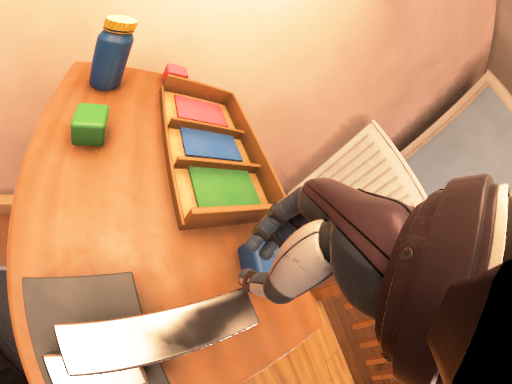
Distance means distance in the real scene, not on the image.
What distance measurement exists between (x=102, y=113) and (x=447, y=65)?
1.848m

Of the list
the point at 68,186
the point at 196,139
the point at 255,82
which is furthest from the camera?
the point at 255,82

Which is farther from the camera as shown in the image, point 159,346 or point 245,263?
point 245,263

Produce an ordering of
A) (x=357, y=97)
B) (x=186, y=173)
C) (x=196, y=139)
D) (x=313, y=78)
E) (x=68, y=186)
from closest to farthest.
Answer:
(x=68, y=186) < (x=186, y=173) < (x=196, y=139) < (x=313, y=78) < (x=357, y=97)

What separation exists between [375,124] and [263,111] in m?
0.674

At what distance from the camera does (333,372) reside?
495 millimetres

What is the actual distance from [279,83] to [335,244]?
750 millimetres

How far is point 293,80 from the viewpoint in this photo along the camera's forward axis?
2.252 ft

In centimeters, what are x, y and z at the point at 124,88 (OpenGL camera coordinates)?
(-25.1, 19.7, -29.5)

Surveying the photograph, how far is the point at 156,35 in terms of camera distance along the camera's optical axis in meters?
0.372

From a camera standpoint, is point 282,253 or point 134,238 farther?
point 134,238

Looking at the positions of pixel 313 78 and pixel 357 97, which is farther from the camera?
pixel 357 97

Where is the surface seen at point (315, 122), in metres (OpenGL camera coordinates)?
(0.306, 0.357, -0.972)

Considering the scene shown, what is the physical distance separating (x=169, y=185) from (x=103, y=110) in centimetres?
14.1

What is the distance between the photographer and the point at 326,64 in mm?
652

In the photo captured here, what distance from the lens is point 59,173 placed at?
16.0 centimetres

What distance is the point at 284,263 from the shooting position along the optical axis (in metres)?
0.081

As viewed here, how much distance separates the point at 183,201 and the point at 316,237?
206 mm

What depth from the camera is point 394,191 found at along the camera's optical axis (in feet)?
2.941

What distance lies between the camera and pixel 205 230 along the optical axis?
250 millimetres

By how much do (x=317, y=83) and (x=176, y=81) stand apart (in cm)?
61.6

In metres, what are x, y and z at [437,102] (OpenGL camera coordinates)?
(1.667, 0.822, -1.202)

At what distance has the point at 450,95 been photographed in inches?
45.57
